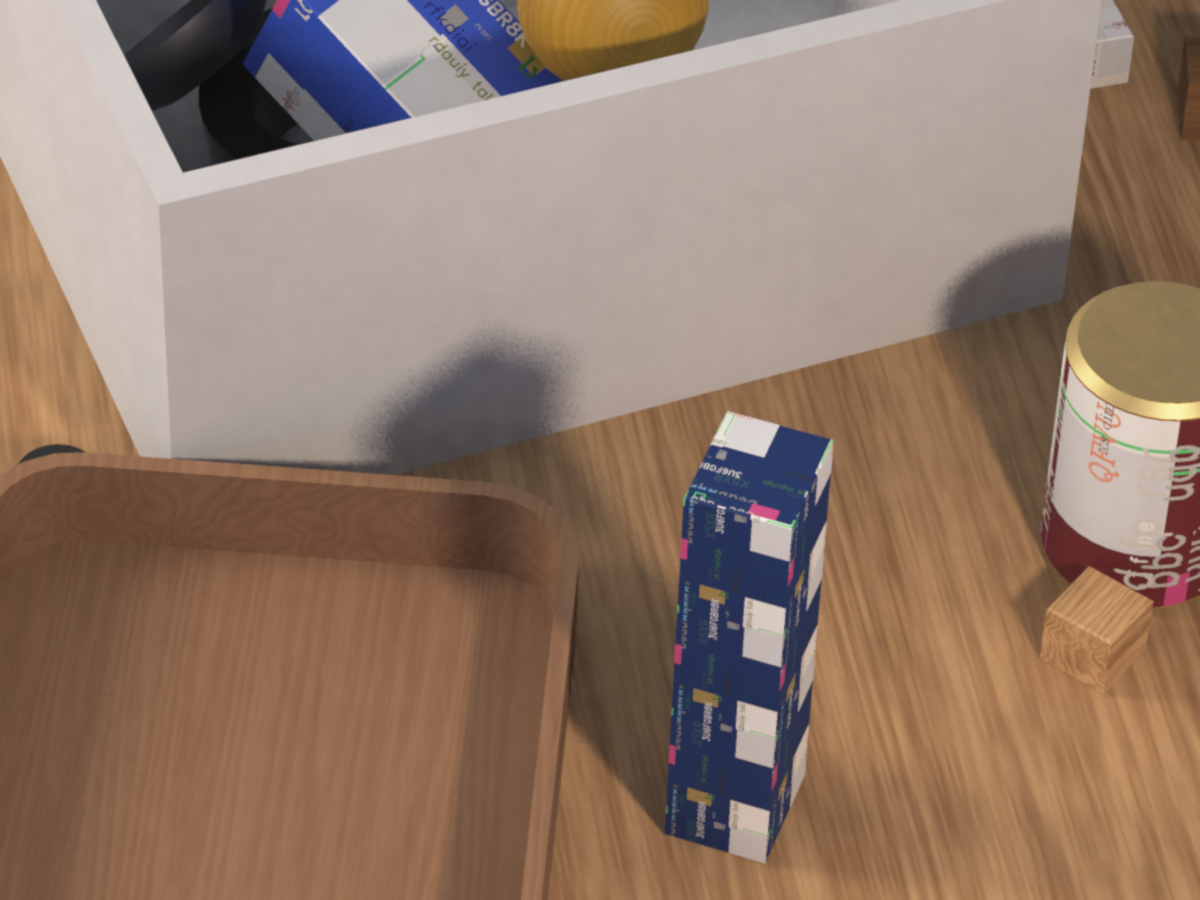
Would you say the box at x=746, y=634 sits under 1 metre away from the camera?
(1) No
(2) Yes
1
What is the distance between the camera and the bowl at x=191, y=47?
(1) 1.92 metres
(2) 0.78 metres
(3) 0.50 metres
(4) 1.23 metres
1
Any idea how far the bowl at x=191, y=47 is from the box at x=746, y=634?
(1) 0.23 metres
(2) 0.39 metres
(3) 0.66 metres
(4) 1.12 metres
2
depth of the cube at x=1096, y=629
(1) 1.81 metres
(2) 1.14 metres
1
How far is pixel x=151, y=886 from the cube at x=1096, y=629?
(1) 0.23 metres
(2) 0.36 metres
2
